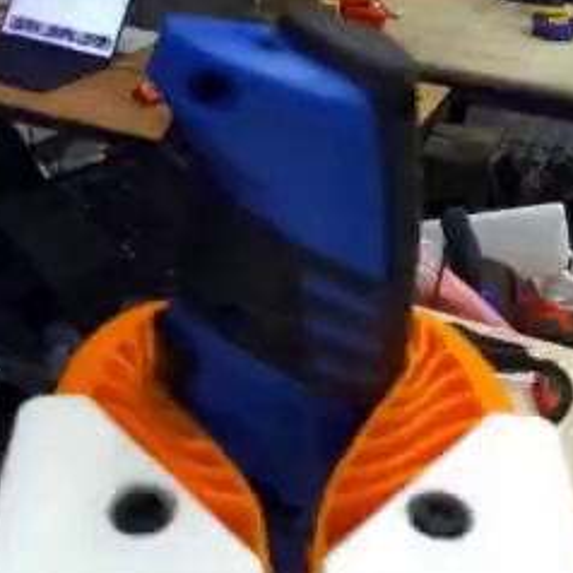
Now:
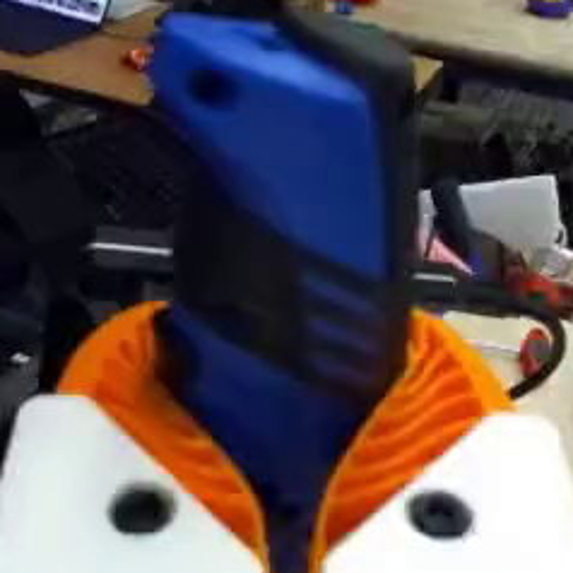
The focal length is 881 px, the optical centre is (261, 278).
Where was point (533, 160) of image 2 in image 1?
[542, 180]
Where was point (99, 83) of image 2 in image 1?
[113, 117]
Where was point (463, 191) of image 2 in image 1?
[472, 220]
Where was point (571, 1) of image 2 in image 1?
out of view
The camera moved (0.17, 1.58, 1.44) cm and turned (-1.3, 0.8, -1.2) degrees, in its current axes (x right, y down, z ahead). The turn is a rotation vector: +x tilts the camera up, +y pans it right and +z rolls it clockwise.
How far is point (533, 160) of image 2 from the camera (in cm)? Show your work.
Match in image 1: (542, 180)
Lens distortion: small
Corrected for the turn = (542, 180) rotated by (1.3, -0.8, 1.2) degrees = (531, 166)
Disparity in y = 166 - 160 = 6 px, too small to triangulate
Depth by eye ≈ 267.4 cm
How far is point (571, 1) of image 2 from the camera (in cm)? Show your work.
Match in image 1: out of view, so can't triangulate
Depth by eye ≈ 227.5 cm
